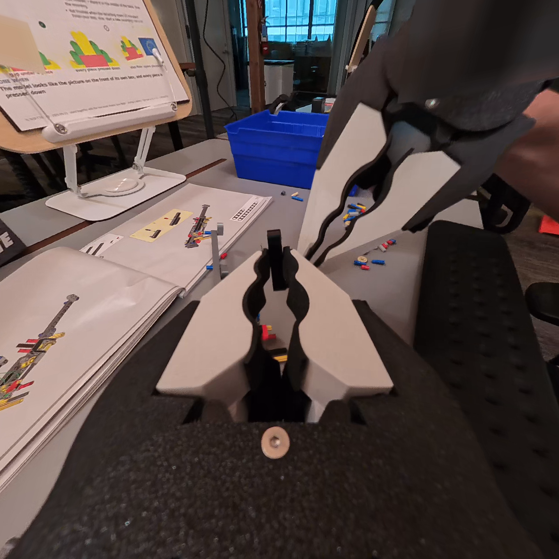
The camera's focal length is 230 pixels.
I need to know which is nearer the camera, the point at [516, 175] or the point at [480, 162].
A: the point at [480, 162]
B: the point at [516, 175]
A: the point at [480, 162]

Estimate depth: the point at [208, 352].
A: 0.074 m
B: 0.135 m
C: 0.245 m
A: 0.074 m

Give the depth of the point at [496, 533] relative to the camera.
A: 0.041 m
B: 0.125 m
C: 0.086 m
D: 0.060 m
A: 0.041 m

